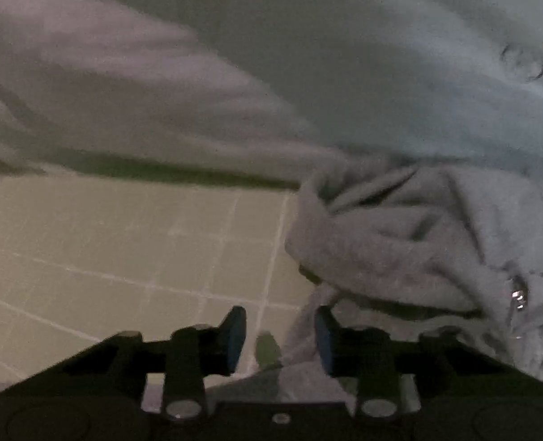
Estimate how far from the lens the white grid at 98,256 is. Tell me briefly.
Its depth is about 22.2 centimetres.

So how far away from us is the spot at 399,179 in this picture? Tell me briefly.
18.5 centimetres.

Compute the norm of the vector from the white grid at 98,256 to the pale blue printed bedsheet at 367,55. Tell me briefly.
I'd say 22.0 centimetres.

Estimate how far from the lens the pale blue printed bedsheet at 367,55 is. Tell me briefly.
Estimated at 15.5 centimetres.

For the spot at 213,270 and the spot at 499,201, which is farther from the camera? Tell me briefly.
The farther one is the spot at 213,270.

